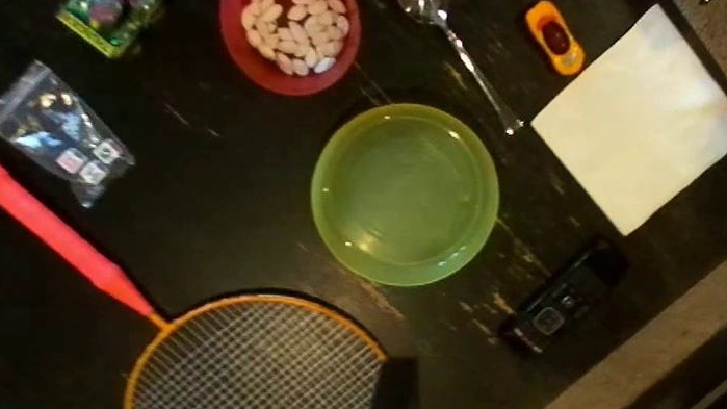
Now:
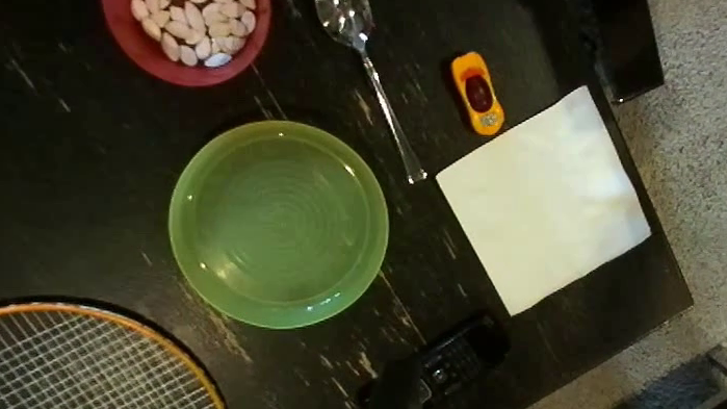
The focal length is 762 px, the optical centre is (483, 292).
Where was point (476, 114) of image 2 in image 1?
[557, 57]
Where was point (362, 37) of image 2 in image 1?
[441, 14]
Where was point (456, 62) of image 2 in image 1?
[529, 14]
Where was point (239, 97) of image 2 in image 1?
[348, 92]
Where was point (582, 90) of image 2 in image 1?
[655, 8]
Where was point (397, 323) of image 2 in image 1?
[521, 261]
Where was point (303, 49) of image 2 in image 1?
[393, 36]
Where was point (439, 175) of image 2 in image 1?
[534, 121]
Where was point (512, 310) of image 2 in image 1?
[624, 231]
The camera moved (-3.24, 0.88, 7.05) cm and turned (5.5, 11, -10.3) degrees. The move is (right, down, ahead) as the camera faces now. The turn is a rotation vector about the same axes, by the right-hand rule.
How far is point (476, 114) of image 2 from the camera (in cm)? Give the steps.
In image 1: (557, 57)
Lens distortion: small
Without the rotation = (557, 57) rotated by (-5.5, -11, 10.3) degrees = (444, 139)
Shift in x = 444 - 476 = -32 px
Pixels from centre = 444 - 483 = -39 px
Depth = (focal length * move right - pixels from centre * move ahead) / shift = (762 * (-3.24) - (-39) * 7.05) / (-32) = (-2468.88 - (-274.95)) / (-32) = -2193.93 / (-32) = 68.6 cm
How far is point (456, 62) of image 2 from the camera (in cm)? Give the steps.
In image 1: (529, 14)
Lens distortion: small
Without the rotation = (529, 14) rotated by (-5.5, -11, 10.3) degrees = (425, 93)
Shift in x = 425 - 456 = -31 px
Pixels from centre = 425 - 483 = -58 px
Depth = (focal length * move right - pixels from centre * move ahead) / shift = (762 * (-3.24) - (-58) * 7.05) / (-31) = (-2468.88 - (-408.9)) / (-31) = -2059.98 / (-31) = 66.5 cm
